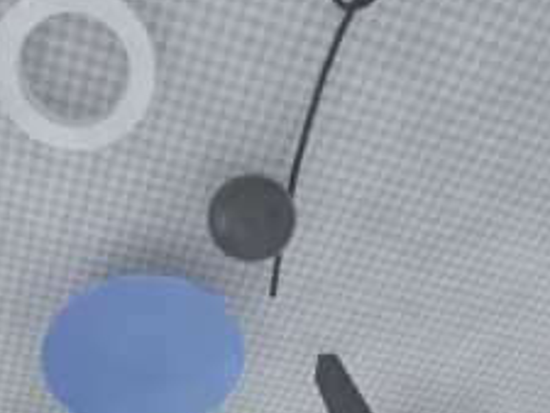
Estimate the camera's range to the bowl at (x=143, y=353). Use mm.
472 mm
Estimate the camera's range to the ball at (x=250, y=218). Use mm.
372 mm
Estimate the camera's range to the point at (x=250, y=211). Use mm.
373 mm
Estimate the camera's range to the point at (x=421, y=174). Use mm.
468 mm
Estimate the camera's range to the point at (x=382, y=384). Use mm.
565 mm
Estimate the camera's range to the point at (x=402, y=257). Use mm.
500 mm
